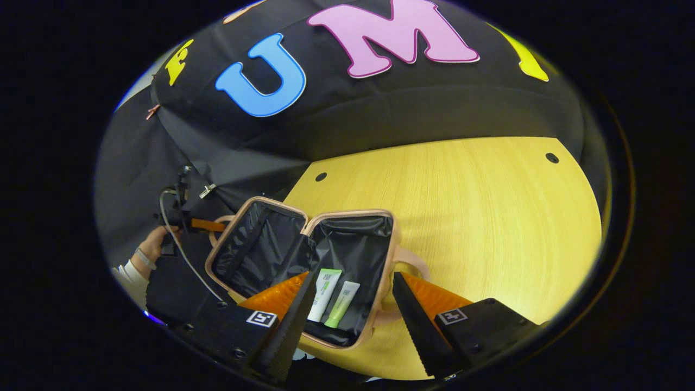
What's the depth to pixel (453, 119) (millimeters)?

399 millimeters

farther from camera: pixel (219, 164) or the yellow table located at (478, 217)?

pixel (219, 164)

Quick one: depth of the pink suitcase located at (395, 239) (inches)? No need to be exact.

12 inches

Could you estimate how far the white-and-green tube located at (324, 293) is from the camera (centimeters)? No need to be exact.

30 centimeters

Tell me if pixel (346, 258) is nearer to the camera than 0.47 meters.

yes

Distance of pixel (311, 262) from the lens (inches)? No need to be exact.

15 inches

